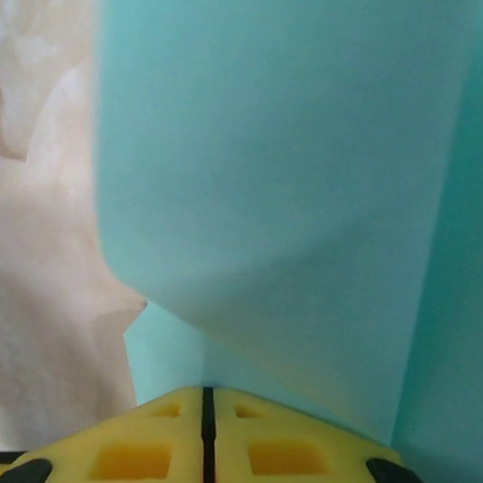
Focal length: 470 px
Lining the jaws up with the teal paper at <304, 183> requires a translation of 0.013 metres right and 0.050 metres up.
